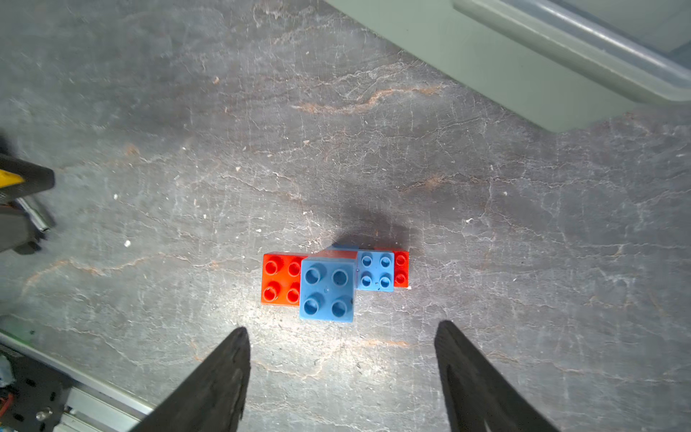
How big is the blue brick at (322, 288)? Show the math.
Real size ≈ 3.2 cm
Edge pixels: (300, 287), (354, 290)
Size in pixels = √((354 - 300)² + (290 - 287)²) = 54 px
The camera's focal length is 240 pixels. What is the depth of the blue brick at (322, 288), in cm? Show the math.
Distance = focal length × real size / size in pixels = 240 × 3.2 / 54 = 14.2 cm
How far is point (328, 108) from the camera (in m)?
0.291
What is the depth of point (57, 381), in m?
0.290
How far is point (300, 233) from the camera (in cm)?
28.3
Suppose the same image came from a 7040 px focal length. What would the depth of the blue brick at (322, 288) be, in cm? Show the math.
Distance = focal length × real size / size in pixels = 7040 × 3.2 / 54 = 417.2 cm
